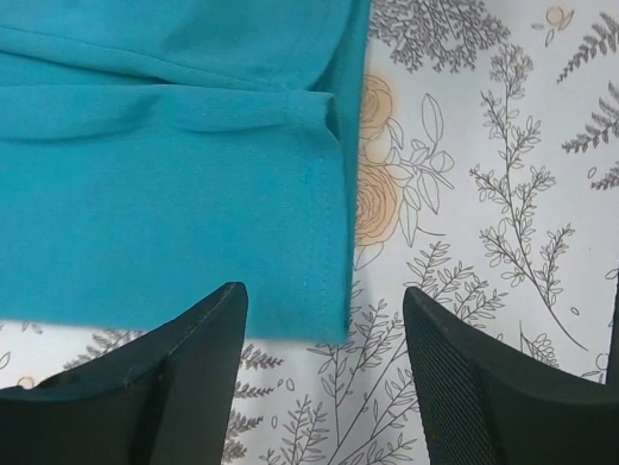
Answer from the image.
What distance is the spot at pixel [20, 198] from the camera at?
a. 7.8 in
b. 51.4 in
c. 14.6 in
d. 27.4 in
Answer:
a. 7.8 in
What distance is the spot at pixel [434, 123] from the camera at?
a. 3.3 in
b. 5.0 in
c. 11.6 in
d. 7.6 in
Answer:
d. 7.6 in
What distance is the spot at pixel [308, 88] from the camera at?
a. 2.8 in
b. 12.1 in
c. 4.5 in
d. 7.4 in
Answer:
d. 7.4 in
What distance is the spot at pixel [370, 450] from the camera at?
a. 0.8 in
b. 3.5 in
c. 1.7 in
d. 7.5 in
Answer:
d. 7.5 in
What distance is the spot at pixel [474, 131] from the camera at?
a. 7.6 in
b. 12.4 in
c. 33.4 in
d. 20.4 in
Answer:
a. 7.6 in
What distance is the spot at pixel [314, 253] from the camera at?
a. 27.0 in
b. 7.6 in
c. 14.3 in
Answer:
b. 7.6 in
